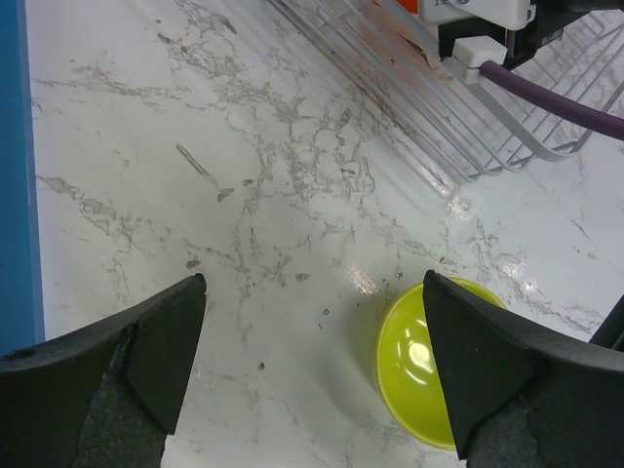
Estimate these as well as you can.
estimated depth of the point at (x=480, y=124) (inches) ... 14.8
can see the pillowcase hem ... No
